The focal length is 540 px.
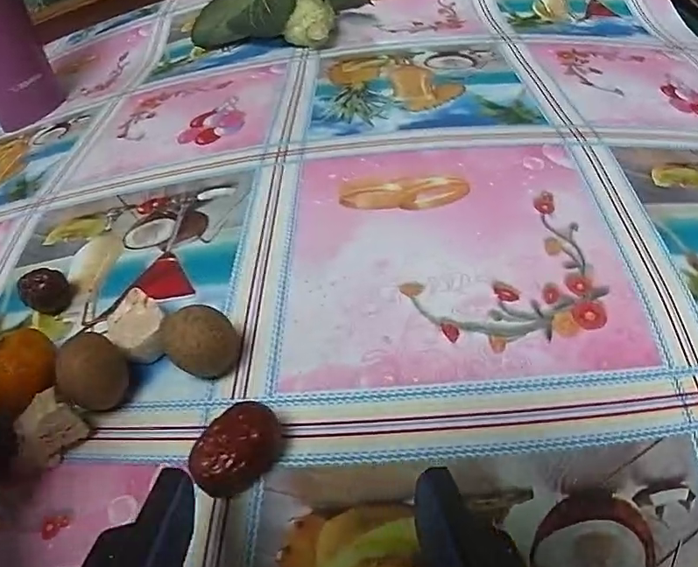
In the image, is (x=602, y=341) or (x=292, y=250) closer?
(x=602, y=341)

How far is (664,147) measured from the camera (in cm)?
23.3

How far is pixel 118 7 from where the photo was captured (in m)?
1.109

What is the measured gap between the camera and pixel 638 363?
149 millimetres

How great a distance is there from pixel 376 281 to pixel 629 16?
1.269 ft

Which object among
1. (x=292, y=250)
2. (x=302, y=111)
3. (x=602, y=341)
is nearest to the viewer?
(x=602, y=341)

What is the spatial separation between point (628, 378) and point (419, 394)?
2.57 inches

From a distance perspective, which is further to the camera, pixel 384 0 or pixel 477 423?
pixel 384 0

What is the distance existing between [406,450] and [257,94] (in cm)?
25.9

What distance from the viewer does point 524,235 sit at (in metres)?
0.197

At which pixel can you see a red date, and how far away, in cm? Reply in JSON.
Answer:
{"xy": [236, 448], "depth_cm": 13.0}

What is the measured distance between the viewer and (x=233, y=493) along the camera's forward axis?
0.132 m

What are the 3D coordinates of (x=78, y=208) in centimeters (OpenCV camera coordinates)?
(-14.1, -4.3, 25.8)

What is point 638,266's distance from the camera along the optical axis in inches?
7.05

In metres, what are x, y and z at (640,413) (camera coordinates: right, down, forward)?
(0.086, 0.035, 0.137)

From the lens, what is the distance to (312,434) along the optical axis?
148 mm

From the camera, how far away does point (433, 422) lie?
0.478ft

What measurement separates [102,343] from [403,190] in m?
0.135
